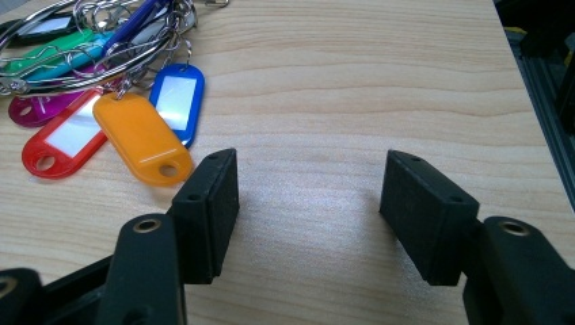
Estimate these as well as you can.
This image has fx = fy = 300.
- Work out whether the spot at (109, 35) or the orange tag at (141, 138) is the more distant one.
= spot at (109, 35)
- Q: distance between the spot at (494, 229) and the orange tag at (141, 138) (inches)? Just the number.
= 4.4
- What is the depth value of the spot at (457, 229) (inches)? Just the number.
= 2.7
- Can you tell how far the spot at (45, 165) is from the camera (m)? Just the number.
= 0.115
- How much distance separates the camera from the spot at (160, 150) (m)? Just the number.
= 0.109
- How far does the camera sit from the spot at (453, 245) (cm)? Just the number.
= 6.9
